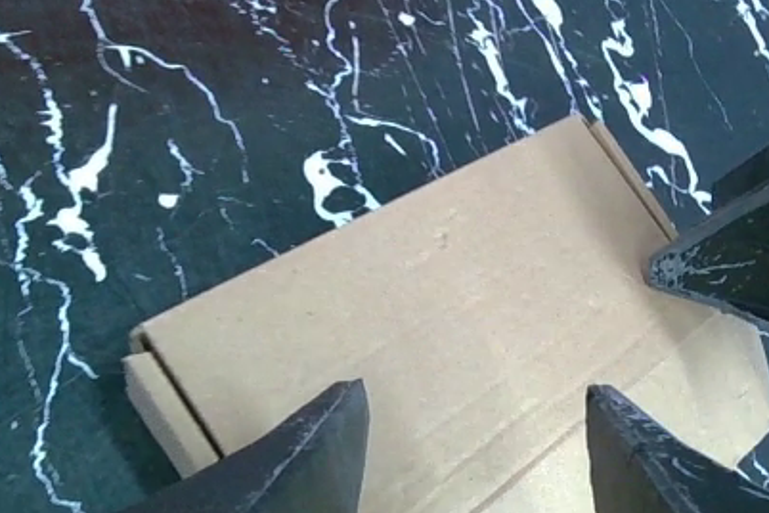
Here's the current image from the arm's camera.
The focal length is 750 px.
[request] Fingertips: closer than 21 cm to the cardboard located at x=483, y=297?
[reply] yes
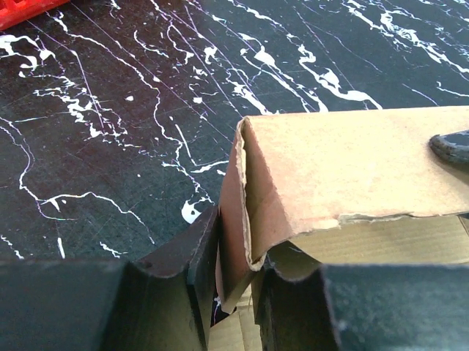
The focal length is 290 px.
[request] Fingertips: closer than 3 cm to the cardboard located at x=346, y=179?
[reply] no
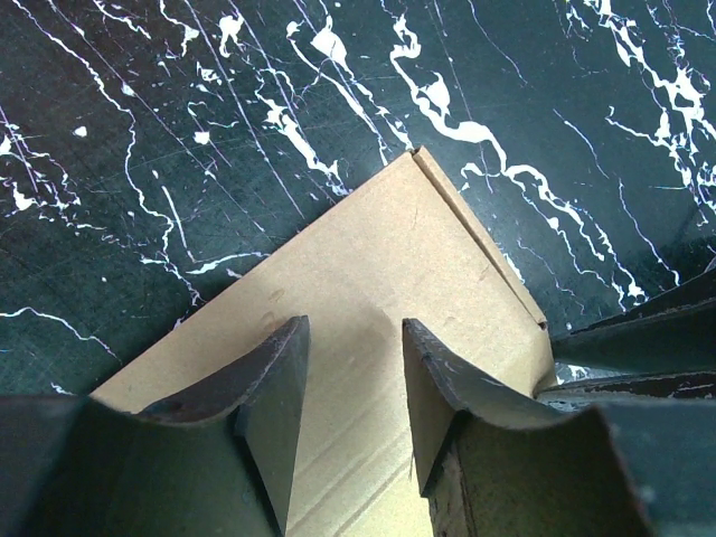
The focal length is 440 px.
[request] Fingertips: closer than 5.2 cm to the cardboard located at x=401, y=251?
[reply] yes
